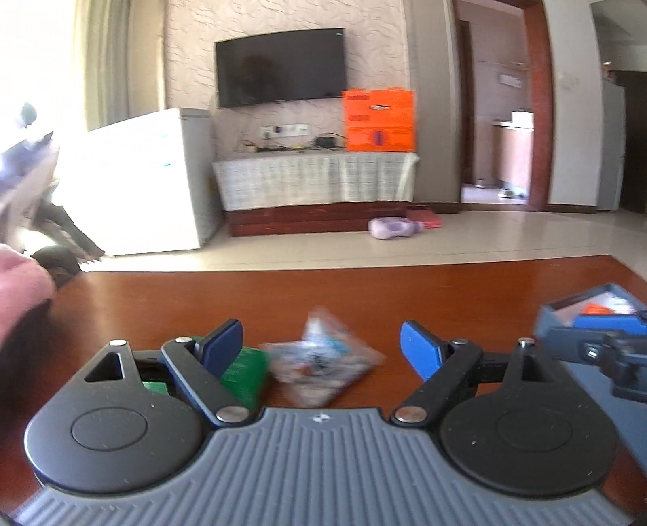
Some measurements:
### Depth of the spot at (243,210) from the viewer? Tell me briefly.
Roughly 192 centimetres from the viewpoint.

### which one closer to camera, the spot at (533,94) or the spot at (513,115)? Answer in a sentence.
That's the spot at (533,94).

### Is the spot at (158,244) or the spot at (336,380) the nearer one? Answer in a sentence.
The nearer one is the spot at (336,380).

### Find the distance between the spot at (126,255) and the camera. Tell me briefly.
About 180 centimetres.

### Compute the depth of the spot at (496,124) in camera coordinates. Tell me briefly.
310 centimetres, roughly.

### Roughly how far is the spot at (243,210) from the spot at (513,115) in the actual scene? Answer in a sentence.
The distance is about 318 centimetres.

